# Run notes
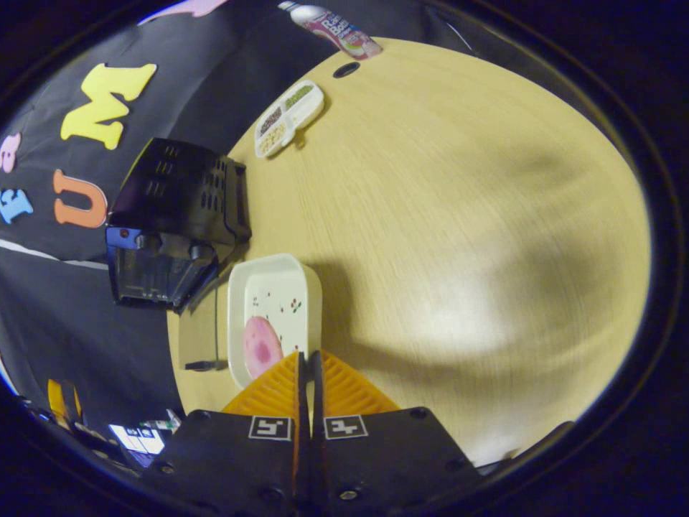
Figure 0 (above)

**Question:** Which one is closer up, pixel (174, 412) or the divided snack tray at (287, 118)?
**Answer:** the divided snack tray at (287, 118)

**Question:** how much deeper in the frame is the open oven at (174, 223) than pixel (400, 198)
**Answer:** 42 millimeters

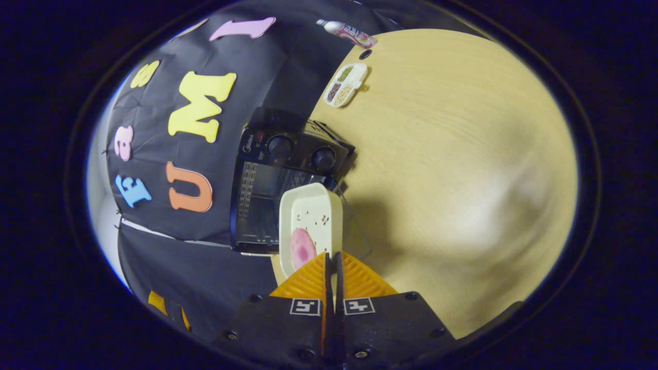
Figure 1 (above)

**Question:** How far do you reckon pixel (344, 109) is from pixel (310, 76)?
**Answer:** 323 millimeters

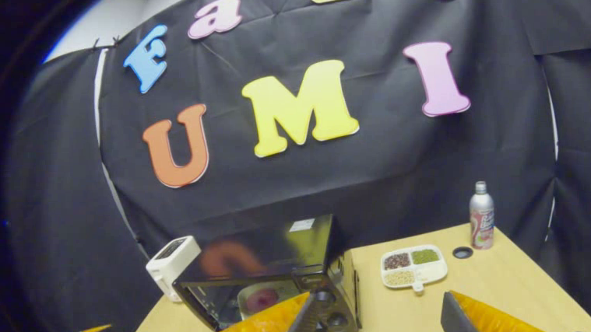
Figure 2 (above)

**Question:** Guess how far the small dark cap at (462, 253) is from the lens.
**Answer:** 475 millimeters

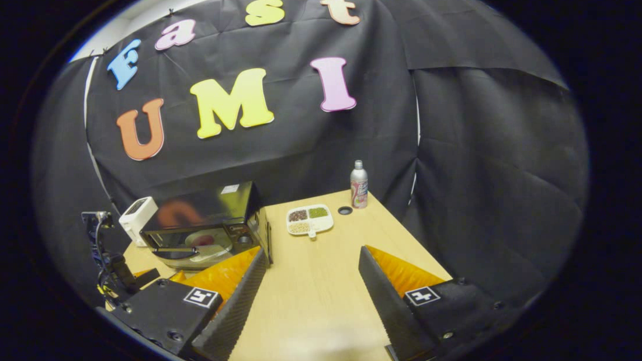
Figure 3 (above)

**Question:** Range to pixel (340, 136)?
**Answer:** 806 millimeters

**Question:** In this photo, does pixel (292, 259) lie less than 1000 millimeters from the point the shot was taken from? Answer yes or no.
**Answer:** yes

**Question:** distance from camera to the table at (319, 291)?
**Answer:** 364 millimeters

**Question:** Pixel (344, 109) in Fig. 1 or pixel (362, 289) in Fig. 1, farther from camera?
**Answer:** pixel (344, 109) in Fig. 1

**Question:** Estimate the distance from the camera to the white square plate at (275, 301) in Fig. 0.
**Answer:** 191 millimeters

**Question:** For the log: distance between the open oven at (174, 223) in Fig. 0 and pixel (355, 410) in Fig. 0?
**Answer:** 277 millimeters

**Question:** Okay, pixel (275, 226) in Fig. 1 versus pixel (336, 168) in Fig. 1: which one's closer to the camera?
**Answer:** pixel (336, 168) in Fig. 1

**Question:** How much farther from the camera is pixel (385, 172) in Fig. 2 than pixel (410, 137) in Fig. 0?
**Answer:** 551 millimeters

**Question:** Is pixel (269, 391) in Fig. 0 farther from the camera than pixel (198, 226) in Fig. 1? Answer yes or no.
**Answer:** no

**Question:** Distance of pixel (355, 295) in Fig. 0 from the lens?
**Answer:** 181 millimeters

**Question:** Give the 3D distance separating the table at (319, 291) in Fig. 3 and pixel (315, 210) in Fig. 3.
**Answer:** 360 millimeters

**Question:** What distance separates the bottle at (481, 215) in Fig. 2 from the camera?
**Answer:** 453 millimeters

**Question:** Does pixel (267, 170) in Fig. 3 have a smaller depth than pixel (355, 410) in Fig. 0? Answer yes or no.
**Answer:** no

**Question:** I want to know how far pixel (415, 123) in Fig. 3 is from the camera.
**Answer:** 861 millimeters

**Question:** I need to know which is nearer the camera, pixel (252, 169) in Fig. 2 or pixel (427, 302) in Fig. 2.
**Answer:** pixel (427, 302) in Fig. 2

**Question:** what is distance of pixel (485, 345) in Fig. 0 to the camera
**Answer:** 114 millimeters

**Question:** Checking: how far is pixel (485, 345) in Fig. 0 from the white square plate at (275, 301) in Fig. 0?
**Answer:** 171 millimeters

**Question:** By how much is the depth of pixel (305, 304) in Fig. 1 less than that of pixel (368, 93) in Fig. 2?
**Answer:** 657 millimeters

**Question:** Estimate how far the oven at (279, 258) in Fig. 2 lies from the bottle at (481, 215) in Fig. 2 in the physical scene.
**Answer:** 474 millimeters

